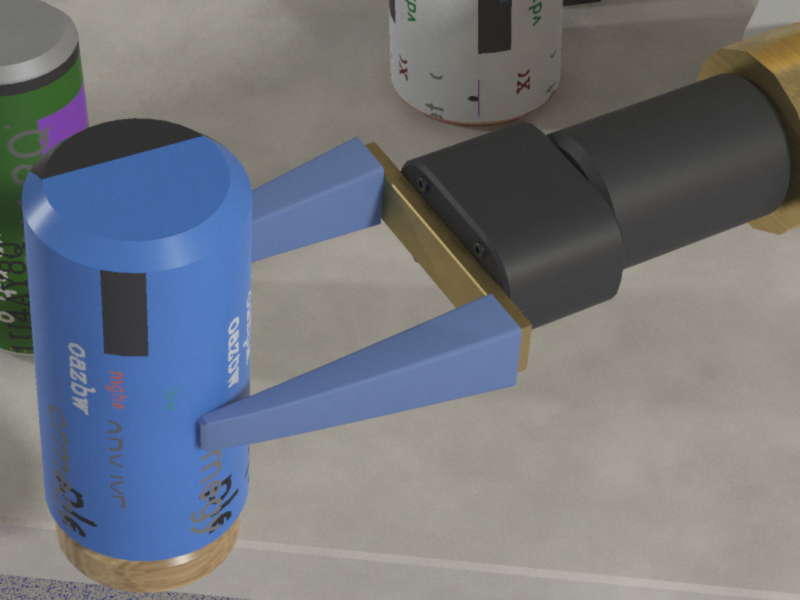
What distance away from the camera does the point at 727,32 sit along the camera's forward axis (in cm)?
109.5

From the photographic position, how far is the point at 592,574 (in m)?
0.840

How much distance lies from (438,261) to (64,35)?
185 millimetres

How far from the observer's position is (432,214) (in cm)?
76.2

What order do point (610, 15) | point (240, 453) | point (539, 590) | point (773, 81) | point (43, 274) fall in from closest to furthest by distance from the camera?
point (43, 274), point (240, 453), point (773, 81), point (539, 590), point (610, 15)

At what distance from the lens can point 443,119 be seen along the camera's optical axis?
1039 millimetres

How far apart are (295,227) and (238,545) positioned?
142 millimetres

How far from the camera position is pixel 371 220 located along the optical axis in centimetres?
78.5

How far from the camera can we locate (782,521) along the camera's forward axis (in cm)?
85.8

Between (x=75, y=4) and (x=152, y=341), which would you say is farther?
(x=75, y=4)

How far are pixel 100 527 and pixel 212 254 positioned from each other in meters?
0.112

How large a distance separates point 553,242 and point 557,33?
1.008 ft

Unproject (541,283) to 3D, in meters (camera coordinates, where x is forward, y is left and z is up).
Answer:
(0.743, -0.043, 0.005)

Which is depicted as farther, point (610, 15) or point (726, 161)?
point (610, 15)

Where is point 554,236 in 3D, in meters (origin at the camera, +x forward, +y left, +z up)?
(0.745, -0.047, 0.019)

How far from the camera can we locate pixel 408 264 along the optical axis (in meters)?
0.972

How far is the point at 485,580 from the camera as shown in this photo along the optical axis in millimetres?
847

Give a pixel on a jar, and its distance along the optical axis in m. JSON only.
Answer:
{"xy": [140, 346], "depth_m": 0.673}
